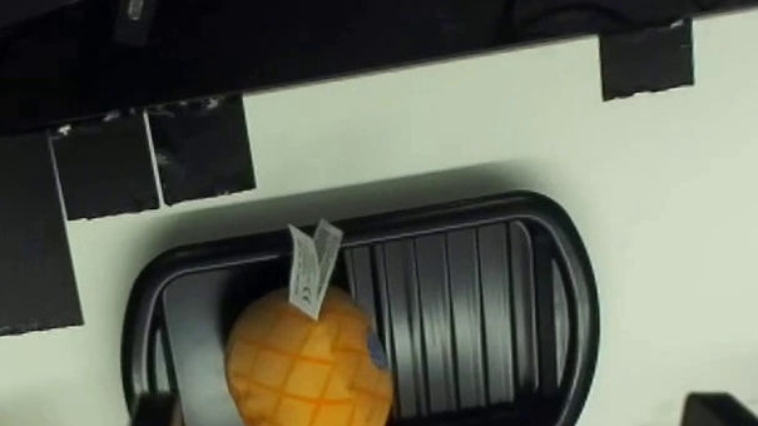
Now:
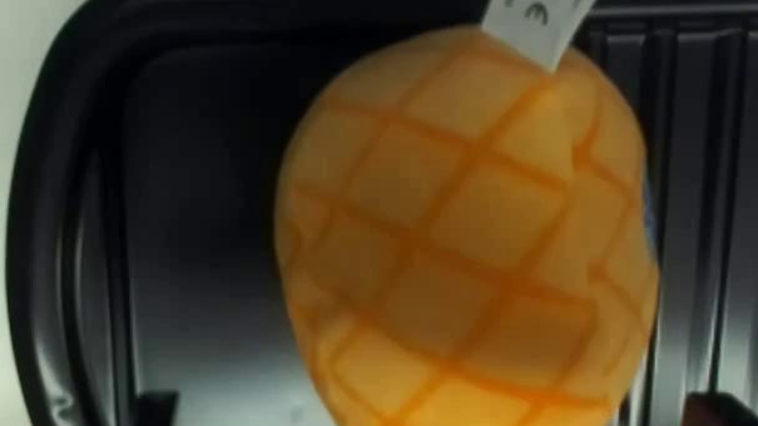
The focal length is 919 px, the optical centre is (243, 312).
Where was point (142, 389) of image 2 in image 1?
[187, 421]
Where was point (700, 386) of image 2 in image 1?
[451, 382]
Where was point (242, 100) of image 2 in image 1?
[218, 284]
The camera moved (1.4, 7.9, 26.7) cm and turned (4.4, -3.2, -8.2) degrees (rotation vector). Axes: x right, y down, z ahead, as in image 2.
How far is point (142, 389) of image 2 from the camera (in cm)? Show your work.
Same point in image 1: (187, 421)
Lens distortion: small
Corrected for the turn = (187, 421) rotated by (-4.4, 3.2, 8.2) degrees = (218, 487)
Disparity in y = 487 − 389 = 98 px
Pixels from centre = 487 − 312 = 175 px
Depth = (focal length × move down − pixels from centre × move ahead) / disparity = (919 × 7.9 − 175 × 26.7) / 98 = (7260.1 − 4672.5) / 98 = 2587.6 / 98 = 26.4 cm
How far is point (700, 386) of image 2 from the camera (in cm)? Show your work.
Same point in image 1: (451, 382)
Lens distortion: small
Corrected for the turn = (451, 382) rotated by (-4.4, 3.2, 8.2) degrees = (490, 488)
Disparity in x = 490 − 700 = -210 px
Pixels from centre = 490 − 243 = 247 px
Depth = (focal length × move right − pixels from centre × move ahead) / disparity = (919 × 1.4 − 247 × 26.7) / (-210) = (1286.6 − 6594.9) / (-210) = -5308.3 / (-210) = 25.3 cm
